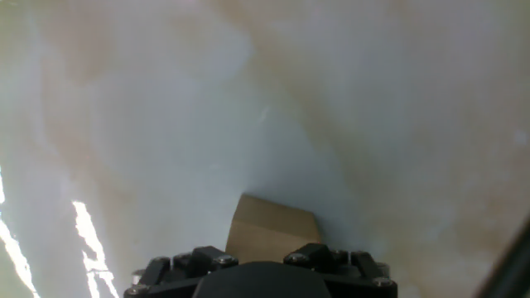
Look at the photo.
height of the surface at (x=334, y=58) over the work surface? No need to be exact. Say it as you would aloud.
Zero centimetres.
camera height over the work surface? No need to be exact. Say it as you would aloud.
Twenty-eight centimetres.
